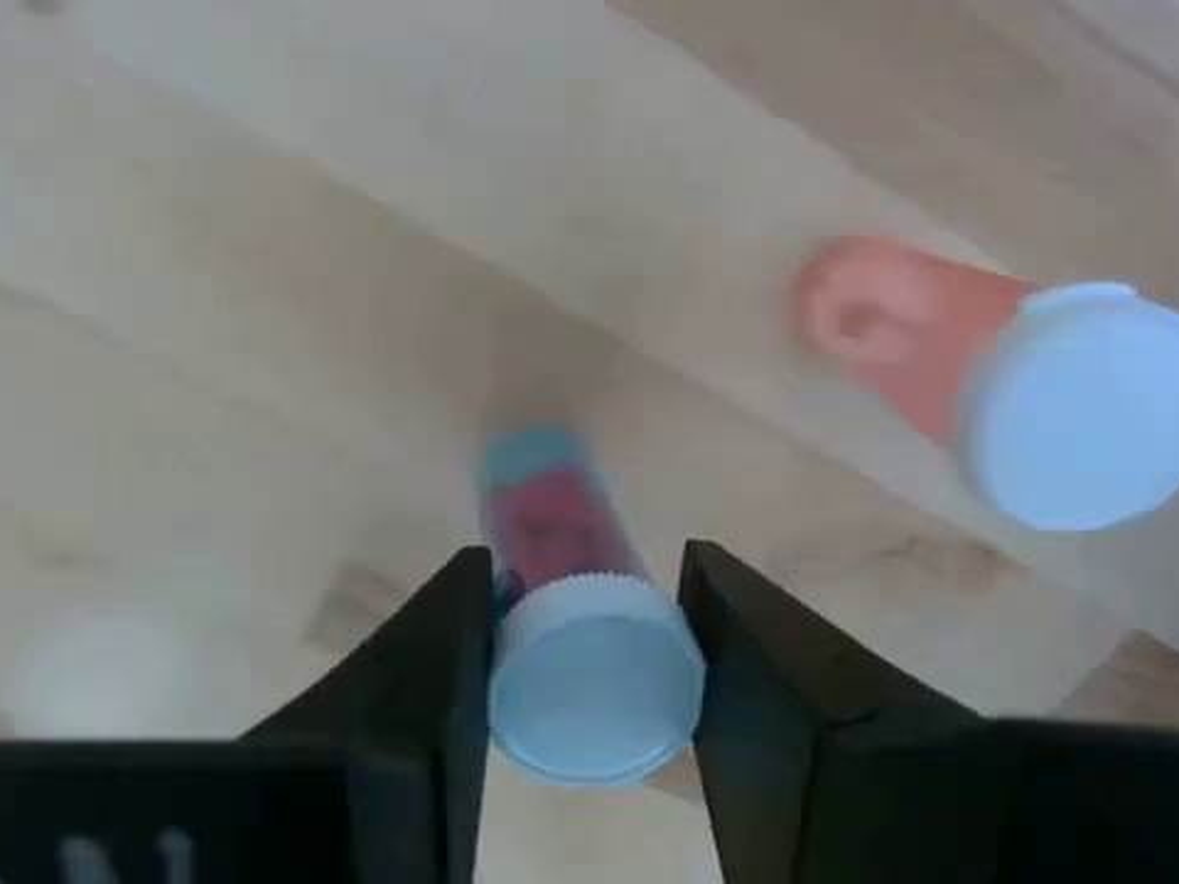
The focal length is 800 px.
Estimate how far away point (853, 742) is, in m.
0.06
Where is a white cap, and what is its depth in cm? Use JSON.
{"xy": [1094, 394], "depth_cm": 8.2}
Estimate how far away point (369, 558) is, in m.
0.16
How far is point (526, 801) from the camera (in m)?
0.19
